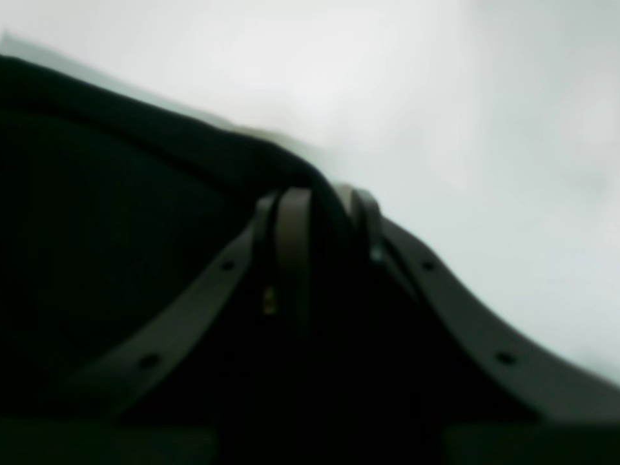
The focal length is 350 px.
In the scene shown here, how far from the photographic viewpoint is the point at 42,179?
164mm

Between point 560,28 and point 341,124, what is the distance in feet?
0.285

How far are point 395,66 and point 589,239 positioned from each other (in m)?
0.099

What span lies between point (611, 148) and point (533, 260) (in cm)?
4.8

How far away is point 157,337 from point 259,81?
0.127 m

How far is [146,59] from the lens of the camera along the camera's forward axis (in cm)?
17.6

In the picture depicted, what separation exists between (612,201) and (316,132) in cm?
11.5

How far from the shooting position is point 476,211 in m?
0.135

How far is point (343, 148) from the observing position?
0.149 metres

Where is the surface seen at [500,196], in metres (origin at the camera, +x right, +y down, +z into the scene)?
(0.073, -0.014, 0.132)

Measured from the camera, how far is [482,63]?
0.429 feet

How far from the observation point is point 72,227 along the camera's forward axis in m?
0.159

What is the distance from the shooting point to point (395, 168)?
14.2cm

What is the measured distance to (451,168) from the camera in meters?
0.136

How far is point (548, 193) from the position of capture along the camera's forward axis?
0.417 ft

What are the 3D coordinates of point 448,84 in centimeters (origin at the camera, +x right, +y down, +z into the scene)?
(5.4, -5.8, 13.5)

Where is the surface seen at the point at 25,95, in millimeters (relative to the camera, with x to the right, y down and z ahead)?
(-133, -64, 171)

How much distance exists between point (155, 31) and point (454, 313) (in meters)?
0.185
